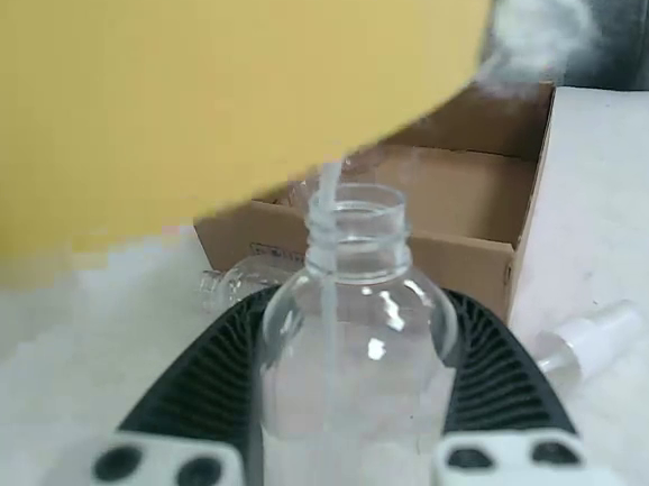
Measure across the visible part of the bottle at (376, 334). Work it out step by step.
Physical span ≈ 4.2 cm
Opposite edges: (261, 334), (456, 334)
Apparent span = 456 - 261 = 195 px
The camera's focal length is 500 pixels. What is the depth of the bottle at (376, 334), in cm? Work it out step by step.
Depth = focal length · physical span / apparent span = 500 · 4.2 / 195 = 10.8 cm
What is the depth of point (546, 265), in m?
0.25
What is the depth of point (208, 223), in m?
0.24
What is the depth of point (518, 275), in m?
0.23
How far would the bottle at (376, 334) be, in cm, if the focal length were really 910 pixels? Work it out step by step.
Depth = focal length · physical span / apparent span = 910 · 4.2 / 195 = 19.6 cm
